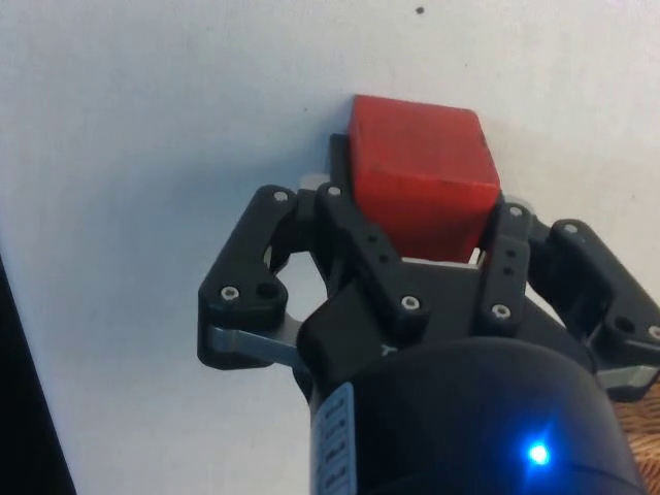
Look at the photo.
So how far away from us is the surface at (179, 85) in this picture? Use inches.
Somewhere near 9.4 in.

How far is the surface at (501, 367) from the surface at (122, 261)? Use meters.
My estimate is 0.227 m.

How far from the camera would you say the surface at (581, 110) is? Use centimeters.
24.7 cm.

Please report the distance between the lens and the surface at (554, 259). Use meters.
About 0.197 m from the camera.

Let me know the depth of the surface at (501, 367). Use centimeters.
The depth is 11.6 cm.

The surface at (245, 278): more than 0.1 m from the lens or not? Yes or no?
Yes.

